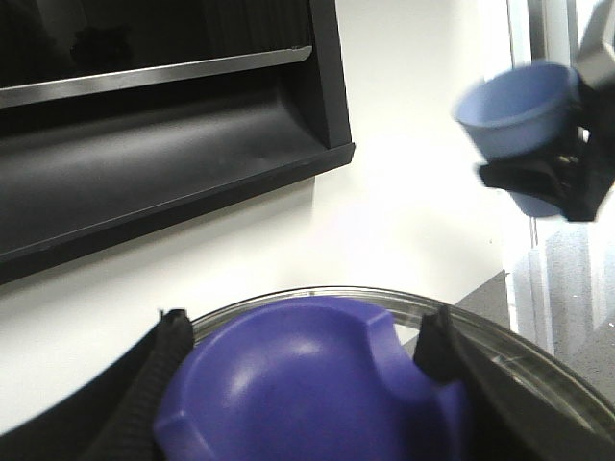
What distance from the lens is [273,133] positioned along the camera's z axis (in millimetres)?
492

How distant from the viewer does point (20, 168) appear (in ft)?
1.18

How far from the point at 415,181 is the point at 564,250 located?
39.7cm

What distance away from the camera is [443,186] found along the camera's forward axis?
0.73m

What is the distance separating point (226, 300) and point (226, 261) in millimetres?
42

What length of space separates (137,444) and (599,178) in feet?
1.09

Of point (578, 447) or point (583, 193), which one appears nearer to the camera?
point (578, 447)

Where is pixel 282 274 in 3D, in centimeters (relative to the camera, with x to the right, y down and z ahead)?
(-3.1, 7.5, 55.9)

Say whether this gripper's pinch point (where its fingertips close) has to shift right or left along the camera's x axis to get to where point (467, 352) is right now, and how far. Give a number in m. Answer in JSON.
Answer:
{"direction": "right", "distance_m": 0.031}

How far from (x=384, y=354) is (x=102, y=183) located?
1.141 ft

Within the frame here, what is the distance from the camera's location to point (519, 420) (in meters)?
0.07

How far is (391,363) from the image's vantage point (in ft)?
0.33

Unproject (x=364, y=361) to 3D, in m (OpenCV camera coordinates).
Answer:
(0.012, 0.032, 0.100)

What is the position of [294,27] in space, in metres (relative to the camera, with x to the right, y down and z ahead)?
(-0.013, -0.179, 0.464)

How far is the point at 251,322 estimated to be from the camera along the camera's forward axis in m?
0.11

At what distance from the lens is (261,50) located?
0.46m

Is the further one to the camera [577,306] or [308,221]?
[577,306]

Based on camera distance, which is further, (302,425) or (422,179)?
(422,179)

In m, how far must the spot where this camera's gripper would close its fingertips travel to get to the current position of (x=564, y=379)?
0.09

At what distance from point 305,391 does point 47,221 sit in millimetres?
333

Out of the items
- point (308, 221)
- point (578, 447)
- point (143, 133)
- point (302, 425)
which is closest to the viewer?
point (578, 447)

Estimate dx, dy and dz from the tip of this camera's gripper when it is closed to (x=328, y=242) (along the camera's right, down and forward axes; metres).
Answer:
(0.026, 0.007, 0.482)

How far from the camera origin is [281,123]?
50.2 cm

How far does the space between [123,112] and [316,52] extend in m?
0.19

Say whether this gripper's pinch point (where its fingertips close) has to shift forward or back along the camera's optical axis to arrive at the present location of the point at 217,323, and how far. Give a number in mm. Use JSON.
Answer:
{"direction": "forward", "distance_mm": 60}

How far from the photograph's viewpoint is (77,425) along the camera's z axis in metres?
0.07

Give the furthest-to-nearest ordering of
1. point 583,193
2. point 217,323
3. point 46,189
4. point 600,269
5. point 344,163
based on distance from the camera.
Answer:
point 600,269 > point 344,163 > point 46,189 > point 583,193 > point 217,323
